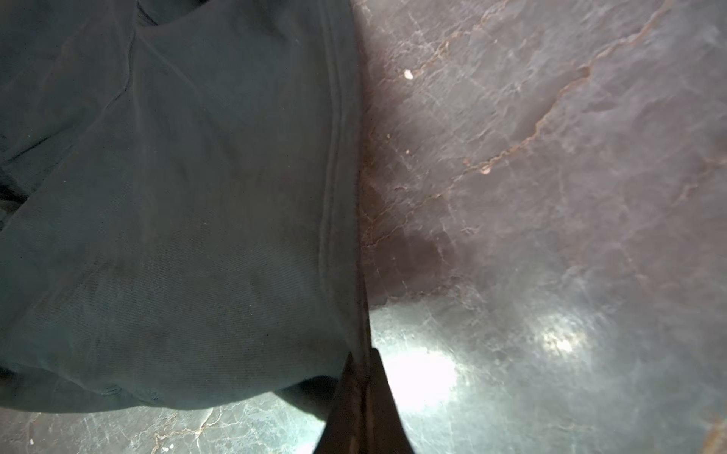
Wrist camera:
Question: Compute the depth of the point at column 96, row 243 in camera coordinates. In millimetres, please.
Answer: From where the picture was taken, the point at column 96, row 243 is about 195 mm away.

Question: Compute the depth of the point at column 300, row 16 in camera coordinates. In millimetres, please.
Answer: From where the picture was taken, the point at column 300, row 16 is about 153 mm away.

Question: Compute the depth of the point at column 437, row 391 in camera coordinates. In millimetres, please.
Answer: From where the picture was taken, the point at column 437, row 391 is about 135 mm away.

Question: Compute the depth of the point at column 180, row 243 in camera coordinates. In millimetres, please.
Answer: From where the picture was taken, the point at column 180, row 243 is about 164 mm away.

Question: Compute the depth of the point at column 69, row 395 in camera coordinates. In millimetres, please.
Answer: From where the picture was taken, the point at column 69, row 395 is about 236 mm away.

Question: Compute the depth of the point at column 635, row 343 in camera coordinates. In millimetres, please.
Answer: From where the picture was taken, the point at column 635, row 343 is about 108 mm away.

